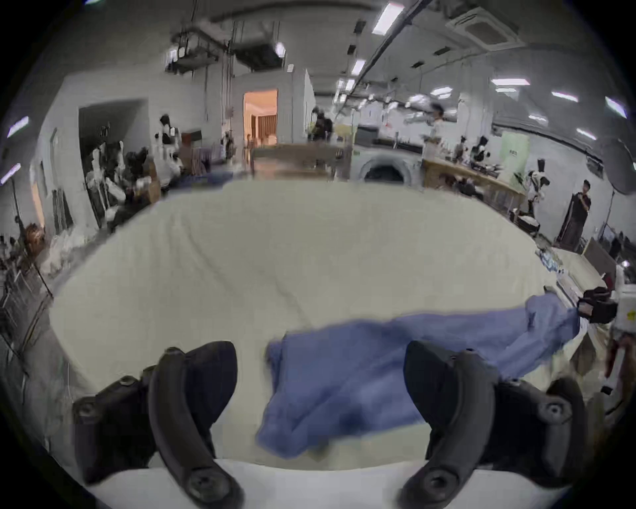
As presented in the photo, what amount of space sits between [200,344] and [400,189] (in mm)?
1075

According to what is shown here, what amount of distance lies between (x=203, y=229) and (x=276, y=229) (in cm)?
20.9

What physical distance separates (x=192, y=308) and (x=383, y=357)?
29.5 centimetres

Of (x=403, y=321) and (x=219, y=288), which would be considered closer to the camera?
(x=403, y=321)

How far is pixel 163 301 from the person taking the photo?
0.837 ft

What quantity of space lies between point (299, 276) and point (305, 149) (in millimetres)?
1302

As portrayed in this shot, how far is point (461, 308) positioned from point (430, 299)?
0.221 feet

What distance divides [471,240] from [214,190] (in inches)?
42.78

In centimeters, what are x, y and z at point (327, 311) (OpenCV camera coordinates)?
(1.3, 8.4, 27.5)

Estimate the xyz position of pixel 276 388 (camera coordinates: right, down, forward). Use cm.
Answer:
(-4.9, 15.4, 17.9)

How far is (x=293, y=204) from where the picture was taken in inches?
24.93

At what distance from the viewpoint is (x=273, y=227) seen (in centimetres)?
48.1

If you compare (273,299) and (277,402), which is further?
(273,299)

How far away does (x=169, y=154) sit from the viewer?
2.357 m

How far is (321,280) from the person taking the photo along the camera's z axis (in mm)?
328

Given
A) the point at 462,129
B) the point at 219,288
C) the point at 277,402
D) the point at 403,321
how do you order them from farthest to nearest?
the point at 462,129
the point at 219,288
the point at 403,321
the point at 277,402

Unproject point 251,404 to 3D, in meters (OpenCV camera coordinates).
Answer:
(-0.075, 0.166, 0.159)

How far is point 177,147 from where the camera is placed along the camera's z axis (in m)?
2.503

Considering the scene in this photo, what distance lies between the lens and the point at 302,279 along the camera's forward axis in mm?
326

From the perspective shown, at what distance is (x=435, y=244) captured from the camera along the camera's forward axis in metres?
0.448

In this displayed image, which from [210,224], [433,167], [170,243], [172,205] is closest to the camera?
[170,243]

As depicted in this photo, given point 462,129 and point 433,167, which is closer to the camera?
point 433,167

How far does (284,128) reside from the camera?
503.5 cm
